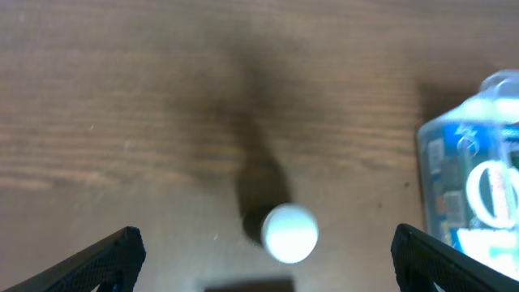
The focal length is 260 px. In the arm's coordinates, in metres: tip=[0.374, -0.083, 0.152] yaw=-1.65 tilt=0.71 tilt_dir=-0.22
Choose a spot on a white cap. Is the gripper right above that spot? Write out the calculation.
White cap: at (289, 227)
Where the gripper would land: (240, 223)
Gap right in the picture ≈ 0.023 m
Gap up in the picture ≈ 0.002 m
Picture right, in the arm's axes = (cos(yaw), sin(yaw)) = (cos(-1.65), sin(-1.65)) = (-0.079, -0.997)
Picture up, in the arm's axes = (-sin(yaw), cos(yaw)) = (0.997, -0.079)
Move = gap right × picture right + gap up × picture up = 0.023 × (-0.079, -0.997) + 0.002 × (0.997, -0.079) = (0.000, -0.023) m
Target = tip + move = (0.374, -0.083) + (0.000, -0.023) = (0.374, -0.106) m
Length of the move = √(0.000² + (-0.023)²) = 0.023 m
Lined up (within 0.02 m)? 0.023 ≥ 0.02, so no
